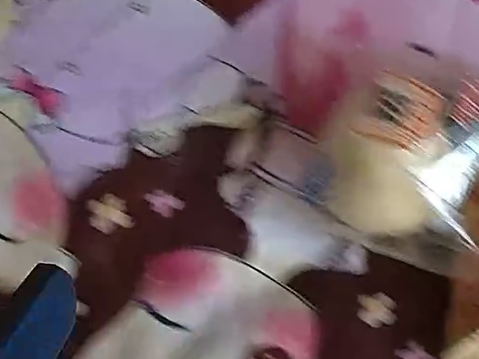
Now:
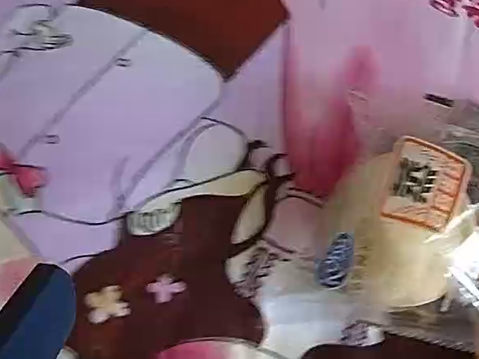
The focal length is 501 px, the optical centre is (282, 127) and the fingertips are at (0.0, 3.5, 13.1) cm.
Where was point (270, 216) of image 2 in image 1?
[264, 146]
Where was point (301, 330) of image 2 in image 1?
[288, 249]
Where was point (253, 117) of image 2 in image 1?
[253, 60]
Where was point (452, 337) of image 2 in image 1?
[429, 261]
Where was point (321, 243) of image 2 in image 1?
[310, 174]
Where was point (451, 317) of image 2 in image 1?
[428, 242]
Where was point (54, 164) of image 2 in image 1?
[73, 91]
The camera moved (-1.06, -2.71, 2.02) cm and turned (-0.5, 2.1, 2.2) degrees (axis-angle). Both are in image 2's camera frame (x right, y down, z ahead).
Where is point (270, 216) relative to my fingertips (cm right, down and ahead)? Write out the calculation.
Match in image 1: (264, 146)
Lens distortion: small
With the camera's turn undone = (264, 146) rotated by (0.5, -2.1, -2.2) degrees = (246, 143)
Shift in y = 143 - 216 = -73 px
Pixels from centre = 143 - 127 = 16 px
Depth = (focal length * move down - pixels from centre * move ahead) / shift = (501 * (-2.71) - 16 * 2.02) / (-73) = (-1357.71 - 32.32) / (-73) = -1390.03 / (-73) = 19.0 cm
Right of the camera = (x - centre x) * depth / focal length = (270 - 282) * 19.0 / 501 = -0.5 cm
Down from the camera = (y - centre y) * depth / focal length = (216 - 127) * 19.0 / 501 = 3.4 cm
Offset = (right, down, depth) - fingertips = (-0.5, 3.4, 19.0) - (0.0, 3.5, 13.1) = (-0.5, -0.1, 5.9) cm
Between the fingers? no
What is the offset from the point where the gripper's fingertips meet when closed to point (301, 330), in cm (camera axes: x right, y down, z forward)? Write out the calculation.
Match in image 1: (288, 249)
Lens distortion: too large to triangulate
Depth by eye ~ 17.0 cm
Right of the camera ~ 0.7 cm
Down from the camera ~ 7.3 cm
Offset = (right, down, depth) - fingertips = (0.7, 7.3, 17.0) - (0.0, 3.5, 13.1) = (0.7, 3.8, 3.9) cm
Between the fingers? no
